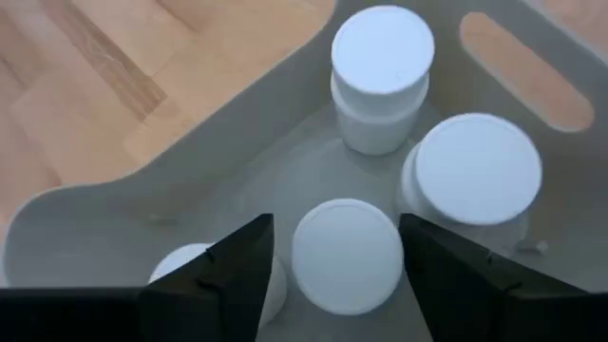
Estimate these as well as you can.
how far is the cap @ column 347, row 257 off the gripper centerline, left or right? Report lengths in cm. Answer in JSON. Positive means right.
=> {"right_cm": 0.2}
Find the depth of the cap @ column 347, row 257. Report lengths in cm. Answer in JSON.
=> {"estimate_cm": 9.3}
